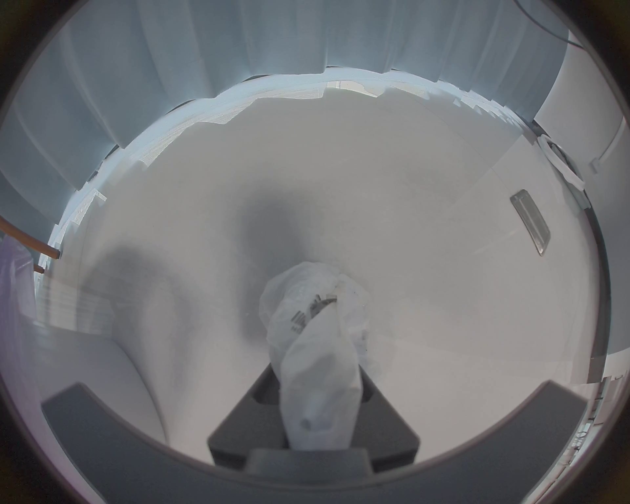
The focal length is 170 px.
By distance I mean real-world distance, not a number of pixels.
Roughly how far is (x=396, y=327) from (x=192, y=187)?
0.930 feet

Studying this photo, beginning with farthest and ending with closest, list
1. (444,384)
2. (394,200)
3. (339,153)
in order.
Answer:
(339,153) > (394,200) > (444,384)

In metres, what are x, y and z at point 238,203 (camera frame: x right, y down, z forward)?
(-0.084, -0.054, 0.175)

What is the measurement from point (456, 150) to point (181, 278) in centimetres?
44.5

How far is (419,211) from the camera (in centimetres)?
16.9

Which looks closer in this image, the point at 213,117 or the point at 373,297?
the point at 373,297

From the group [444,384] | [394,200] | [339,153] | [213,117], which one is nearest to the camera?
[444,384]

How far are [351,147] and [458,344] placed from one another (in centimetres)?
26.1

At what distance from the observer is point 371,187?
0.180 meters

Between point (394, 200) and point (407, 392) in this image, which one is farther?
point (394, 200)

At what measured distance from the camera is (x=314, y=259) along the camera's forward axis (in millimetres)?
151

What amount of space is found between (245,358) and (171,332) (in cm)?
8.4

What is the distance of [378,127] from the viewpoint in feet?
0.746

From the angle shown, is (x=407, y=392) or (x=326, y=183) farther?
(x=326, y=183)

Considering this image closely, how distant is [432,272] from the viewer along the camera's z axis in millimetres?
145

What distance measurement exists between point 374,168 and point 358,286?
146mm

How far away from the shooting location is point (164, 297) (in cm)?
13.8

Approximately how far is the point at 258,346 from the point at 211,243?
11.1 centimetres

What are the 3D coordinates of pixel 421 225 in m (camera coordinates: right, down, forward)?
(0.114, -0.029, 0.163)

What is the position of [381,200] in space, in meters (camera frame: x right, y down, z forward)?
(0.073, -0.056, 0.174)

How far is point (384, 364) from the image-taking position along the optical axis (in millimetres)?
118

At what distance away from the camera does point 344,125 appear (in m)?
0.227

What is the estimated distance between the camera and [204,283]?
14.4 cm
